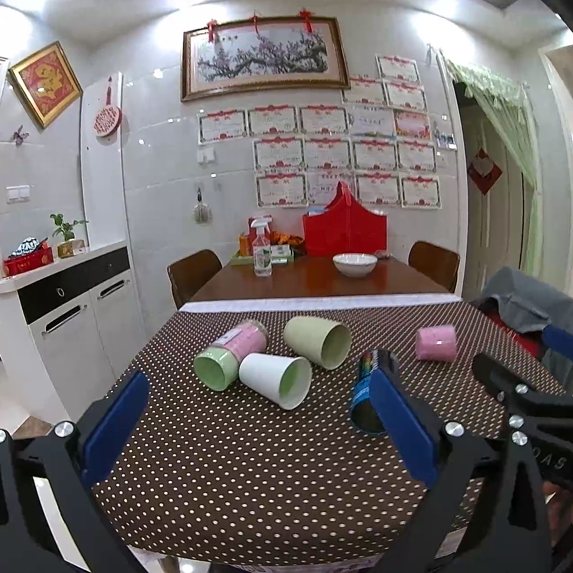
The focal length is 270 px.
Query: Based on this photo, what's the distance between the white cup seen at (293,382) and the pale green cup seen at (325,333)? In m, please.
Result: 0.090 m
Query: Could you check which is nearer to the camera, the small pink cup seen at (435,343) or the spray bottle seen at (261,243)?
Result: the small pink cup
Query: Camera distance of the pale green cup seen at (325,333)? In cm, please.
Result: 40.4 cm
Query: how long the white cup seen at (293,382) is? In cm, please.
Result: 10.3 cm
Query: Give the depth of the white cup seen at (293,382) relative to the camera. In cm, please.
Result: 37.9 cm
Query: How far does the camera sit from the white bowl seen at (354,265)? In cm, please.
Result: 89.2 cm
